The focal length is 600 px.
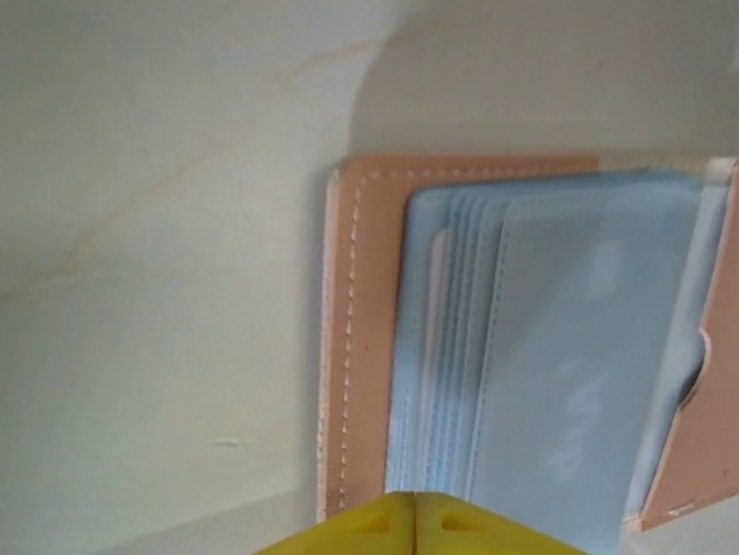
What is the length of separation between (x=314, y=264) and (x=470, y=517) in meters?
0.043

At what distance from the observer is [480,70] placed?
0.097m

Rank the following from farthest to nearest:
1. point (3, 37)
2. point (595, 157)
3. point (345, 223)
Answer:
point (595, 157) > point (345, 223) > point (3, 37)

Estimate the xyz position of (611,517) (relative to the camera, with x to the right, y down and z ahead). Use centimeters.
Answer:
(5.9, 5.9, 14.0)

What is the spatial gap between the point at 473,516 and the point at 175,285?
51 millimetres

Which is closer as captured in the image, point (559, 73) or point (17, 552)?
point (17, 552)

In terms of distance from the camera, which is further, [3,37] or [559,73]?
[559,73]

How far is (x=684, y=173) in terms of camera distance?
0.128 metres

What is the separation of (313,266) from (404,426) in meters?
0.033

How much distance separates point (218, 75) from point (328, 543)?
0.060 m

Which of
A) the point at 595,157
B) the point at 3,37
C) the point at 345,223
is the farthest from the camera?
the point at 595,157

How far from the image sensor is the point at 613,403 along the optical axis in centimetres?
12.4

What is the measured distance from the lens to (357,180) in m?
0.086

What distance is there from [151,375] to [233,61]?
0.141 ft

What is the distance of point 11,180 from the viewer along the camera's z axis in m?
0.068

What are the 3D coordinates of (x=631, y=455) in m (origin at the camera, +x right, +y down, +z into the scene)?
(0.062, 0.042, 0.136)

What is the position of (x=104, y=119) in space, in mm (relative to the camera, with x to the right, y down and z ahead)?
(-30, -18, 71)

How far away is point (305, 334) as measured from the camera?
0.095 meters

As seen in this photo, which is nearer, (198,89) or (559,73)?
(198,89)

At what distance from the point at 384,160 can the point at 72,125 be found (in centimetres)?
4.1

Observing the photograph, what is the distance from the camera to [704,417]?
0.156m

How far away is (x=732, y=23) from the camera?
128mm

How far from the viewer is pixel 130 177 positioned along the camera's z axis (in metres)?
0.074
